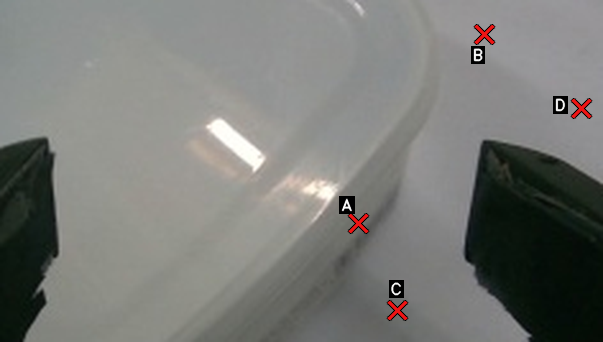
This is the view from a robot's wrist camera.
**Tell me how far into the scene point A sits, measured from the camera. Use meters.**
About 0.167 metres.

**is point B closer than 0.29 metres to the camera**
Yes.

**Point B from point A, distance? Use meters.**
About 0.078 metres.

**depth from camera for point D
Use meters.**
About 0.176 metres.

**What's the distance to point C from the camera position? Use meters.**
About 0.155 metres.

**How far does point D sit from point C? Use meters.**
About 0.082 metres.

